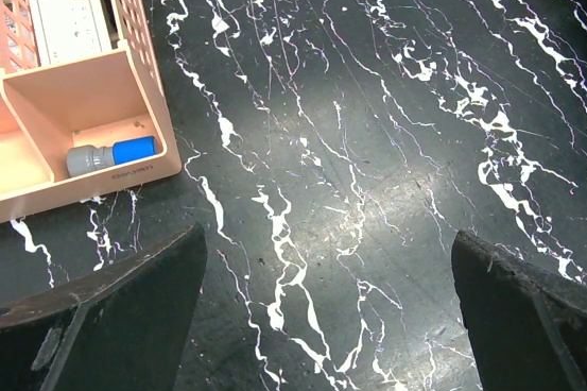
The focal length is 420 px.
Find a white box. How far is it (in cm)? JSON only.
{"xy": [67, 11], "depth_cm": 34.2}
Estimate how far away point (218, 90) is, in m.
0.374
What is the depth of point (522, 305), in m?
0.093
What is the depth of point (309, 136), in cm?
36.7
